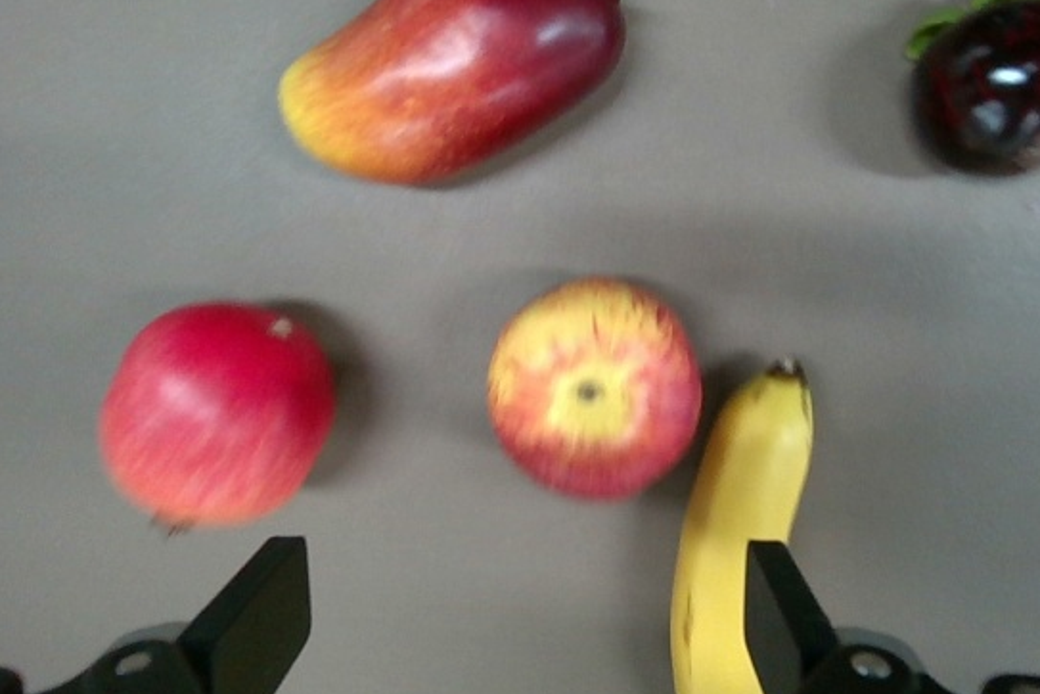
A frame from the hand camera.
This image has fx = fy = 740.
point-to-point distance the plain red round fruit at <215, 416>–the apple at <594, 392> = 5 inches
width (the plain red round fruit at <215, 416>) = 3 inches
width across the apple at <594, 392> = 3 inches
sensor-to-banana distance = 10 inches
